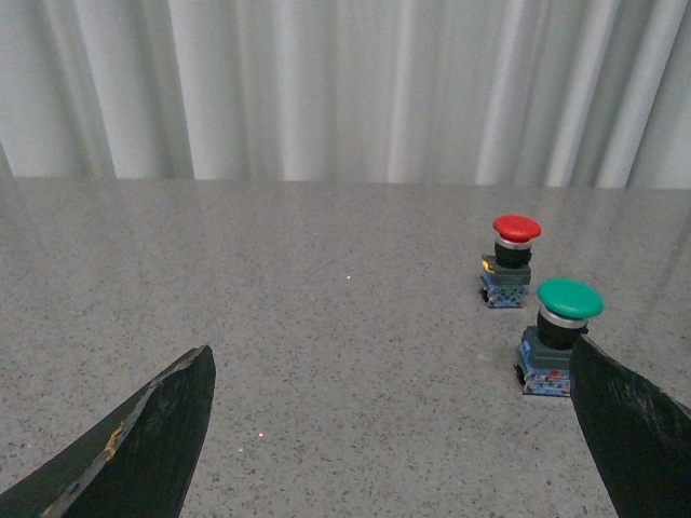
* **closest to lens, point column 650, row 369 or point column 166, row 239:** Point column 650, row 369
* **point column 306, row 481 depth estimate:** 9.2 inches
* **depth at point column 485, row 307:** 15.0 inches
